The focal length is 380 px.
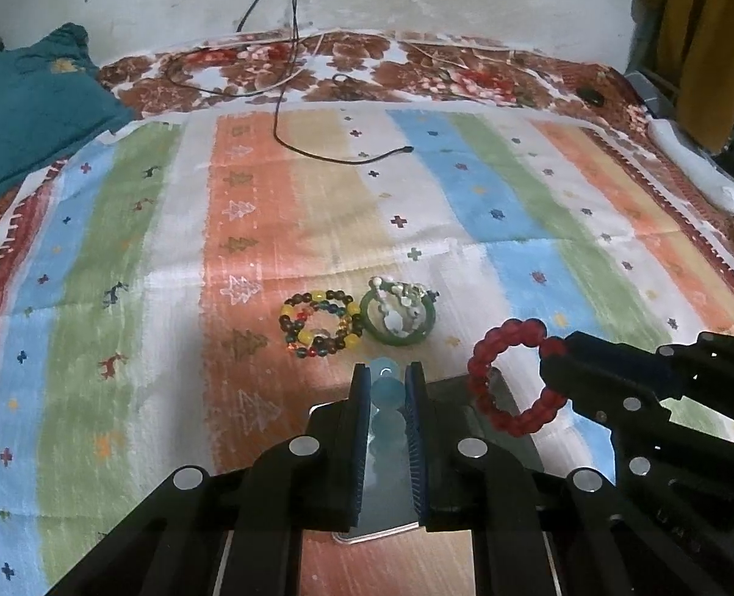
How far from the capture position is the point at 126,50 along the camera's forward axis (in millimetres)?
682

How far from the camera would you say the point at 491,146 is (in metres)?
0.614

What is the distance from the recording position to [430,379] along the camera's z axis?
0.323 m

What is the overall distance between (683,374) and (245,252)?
0.392 meters

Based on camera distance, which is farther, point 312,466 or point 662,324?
point 662,324

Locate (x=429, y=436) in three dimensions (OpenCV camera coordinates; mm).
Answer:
(15, 33, 85)

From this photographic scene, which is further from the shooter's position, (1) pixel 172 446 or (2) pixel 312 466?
(1) pixel 172 446

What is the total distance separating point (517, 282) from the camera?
401 mm

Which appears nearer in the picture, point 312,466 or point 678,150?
point 312,466

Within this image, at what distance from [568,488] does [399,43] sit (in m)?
1.021

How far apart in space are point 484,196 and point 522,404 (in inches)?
12.19

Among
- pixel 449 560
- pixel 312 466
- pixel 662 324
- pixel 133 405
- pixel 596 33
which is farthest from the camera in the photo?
pixel 596 33

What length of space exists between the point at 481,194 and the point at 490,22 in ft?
2.504

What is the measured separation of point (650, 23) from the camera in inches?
29.54

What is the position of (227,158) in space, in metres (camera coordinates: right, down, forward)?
(-0.207, -0.202, 0.498)

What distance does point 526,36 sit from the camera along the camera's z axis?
877 millimetres

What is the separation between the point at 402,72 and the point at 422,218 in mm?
531

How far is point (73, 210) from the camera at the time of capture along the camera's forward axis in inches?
16.22

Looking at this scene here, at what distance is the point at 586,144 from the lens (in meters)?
0.710

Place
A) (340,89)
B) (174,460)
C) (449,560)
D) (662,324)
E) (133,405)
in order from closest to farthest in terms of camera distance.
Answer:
(449,560) < (174,460) < (133,405) < (662,324) < (340,89)

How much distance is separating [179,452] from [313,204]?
1.064ft

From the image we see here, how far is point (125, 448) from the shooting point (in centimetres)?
24.1

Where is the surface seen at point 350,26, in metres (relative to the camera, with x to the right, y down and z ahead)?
(-0.054, -0.718, 0.807)
